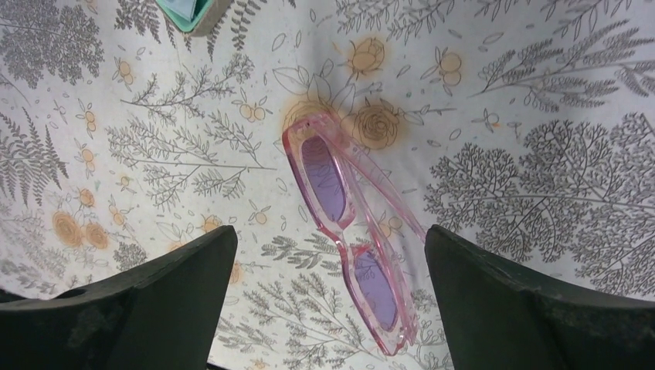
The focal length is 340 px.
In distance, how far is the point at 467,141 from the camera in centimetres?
18.3

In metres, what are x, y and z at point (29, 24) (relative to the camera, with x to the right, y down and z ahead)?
(-0.238, -0.130, 0.262)

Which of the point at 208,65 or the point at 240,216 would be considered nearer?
the point at 208,65

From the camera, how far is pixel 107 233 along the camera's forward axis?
0.31 m

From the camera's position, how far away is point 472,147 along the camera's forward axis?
0.18m

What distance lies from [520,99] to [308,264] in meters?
0.17

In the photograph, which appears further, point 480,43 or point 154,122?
point 154,122

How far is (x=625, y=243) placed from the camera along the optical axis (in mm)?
173

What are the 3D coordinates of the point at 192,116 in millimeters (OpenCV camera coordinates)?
(-99, -52, 238)

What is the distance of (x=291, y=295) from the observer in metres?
0.26

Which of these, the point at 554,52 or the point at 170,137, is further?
the point at 170,137

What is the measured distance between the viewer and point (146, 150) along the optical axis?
26.3 centimetres

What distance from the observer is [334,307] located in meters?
0.25

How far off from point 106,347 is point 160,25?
0.22 m

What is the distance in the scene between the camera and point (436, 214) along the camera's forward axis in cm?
20.2

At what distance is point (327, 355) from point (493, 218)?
0.558 feet

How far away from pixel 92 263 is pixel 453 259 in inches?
14.39
